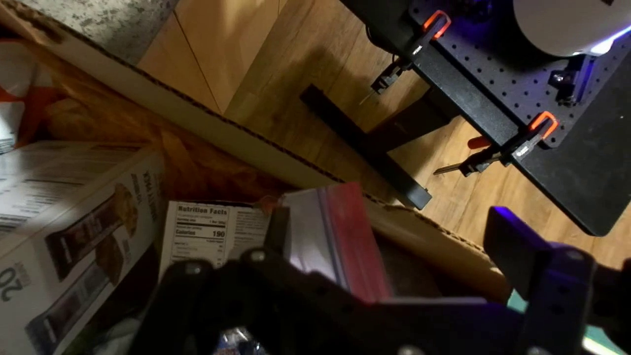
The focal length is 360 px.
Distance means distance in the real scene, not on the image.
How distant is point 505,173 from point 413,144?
0.41 m

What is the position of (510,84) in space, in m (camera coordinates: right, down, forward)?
(0.283, -0.139, 0.536)

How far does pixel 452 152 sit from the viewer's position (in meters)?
1.42

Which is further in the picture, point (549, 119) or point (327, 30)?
point (327, 30)

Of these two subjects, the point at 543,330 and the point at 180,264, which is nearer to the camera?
the point at 543,330

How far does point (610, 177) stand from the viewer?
1.852ft

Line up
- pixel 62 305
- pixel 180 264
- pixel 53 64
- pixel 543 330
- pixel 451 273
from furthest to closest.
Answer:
pixel 53 64, pixel 62 305, pixel 451 273, pixel 180 264, pixel 543 330

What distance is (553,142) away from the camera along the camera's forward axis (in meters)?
0.54

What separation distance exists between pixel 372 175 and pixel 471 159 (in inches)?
30.11

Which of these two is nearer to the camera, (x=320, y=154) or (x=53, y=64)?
(x=53, y=64)

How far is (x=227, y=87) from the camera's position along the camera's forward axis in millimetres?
1092

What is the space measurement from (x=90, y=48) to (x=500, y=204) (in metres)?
1.48

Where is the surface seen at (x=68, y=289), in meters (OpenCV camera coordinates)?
(-0.174, 0.078, 0.252)

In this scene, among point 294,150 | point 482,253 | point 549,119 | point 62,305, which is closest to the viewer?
point 482,253

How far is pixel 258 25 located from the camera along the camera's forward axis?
111.7cm

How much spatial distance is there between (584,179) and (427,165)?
33.13 inches

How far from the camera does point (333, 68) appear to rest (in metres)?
1.37

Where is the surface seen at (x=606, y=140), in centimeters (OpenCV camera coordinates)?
(45.1, -5.9, 56.7)

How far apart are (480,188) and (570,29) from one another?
103.6 cm

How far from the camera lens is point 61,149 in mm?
356

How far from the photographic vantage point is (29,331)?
0.22 metres

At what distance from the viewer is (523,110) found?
535mm

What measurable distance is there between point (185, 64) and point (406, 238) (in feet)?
2.04
